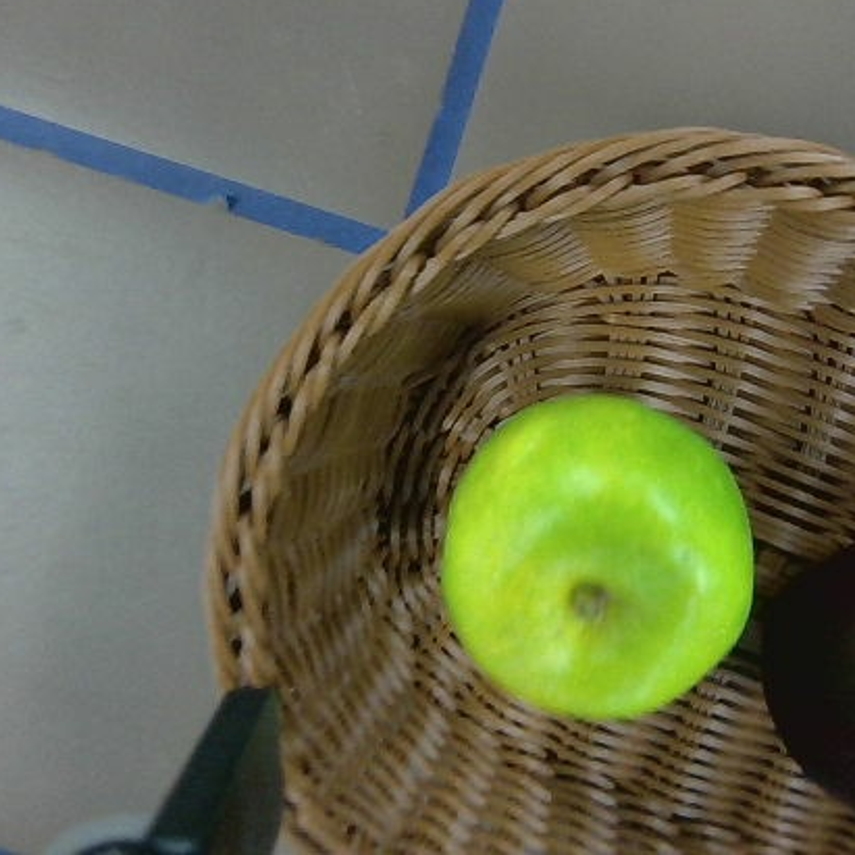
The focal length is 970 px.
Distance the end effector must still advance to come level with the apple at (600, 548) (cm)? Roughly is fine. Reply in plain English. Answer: The apple at (600, 548): 7 centimetres.
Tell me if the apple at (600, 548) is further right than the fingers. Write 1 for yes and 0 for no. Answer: 1
